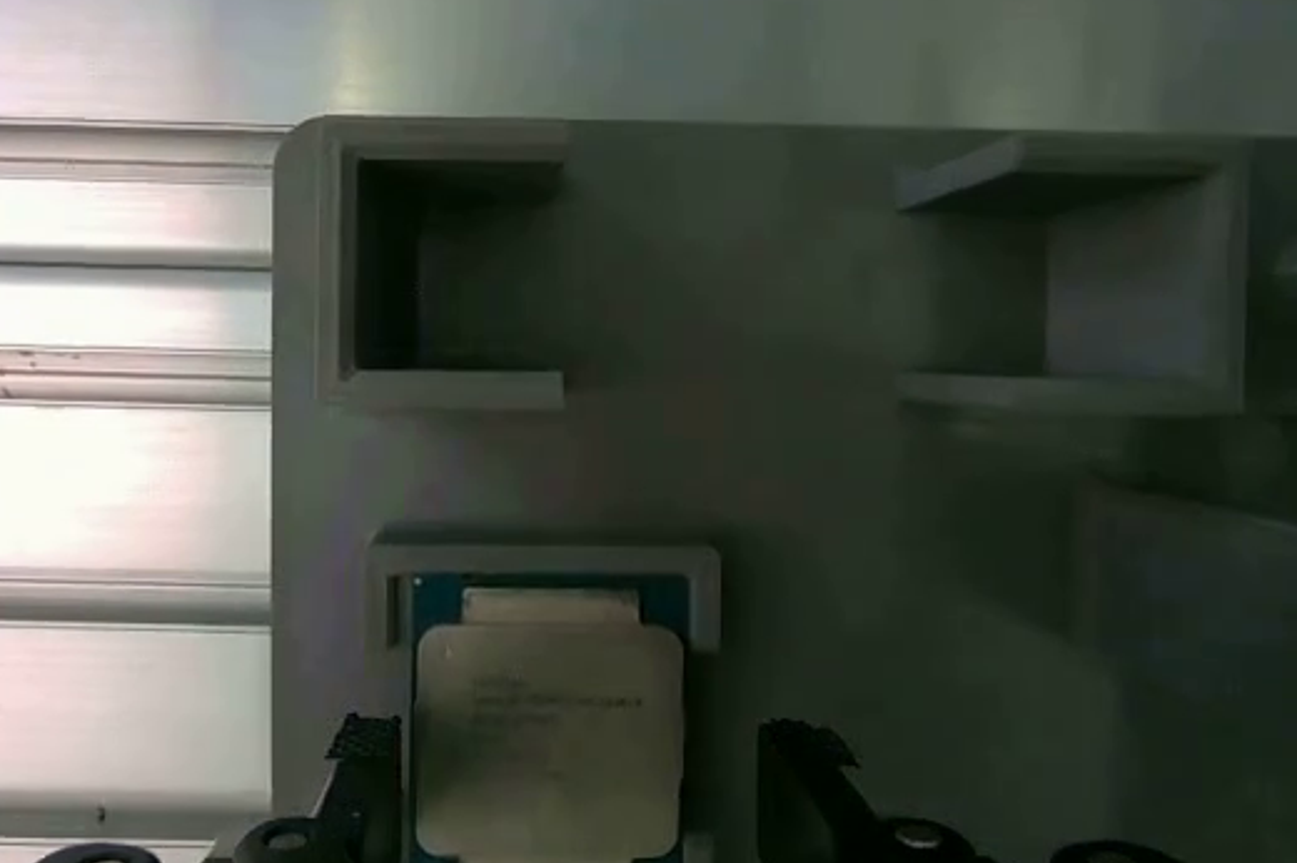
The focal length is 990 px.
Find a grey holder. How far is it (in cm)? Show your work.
Pixel: (1091, 260)
Edge pixels: (939, 273), (1246, 280)
Size in pixels = sqrt((1246 - 939)^2 + (280 - 273)^2) = 307 px
True size ≈ 4.6 cm
Depth = focal length * true size / size in pixels = 990 * 4.6 / 307 = 14.8 cm
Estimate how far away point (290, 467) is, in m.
0.17
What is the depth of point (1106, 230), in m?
0.15
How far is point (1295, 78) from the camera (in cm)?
17.7
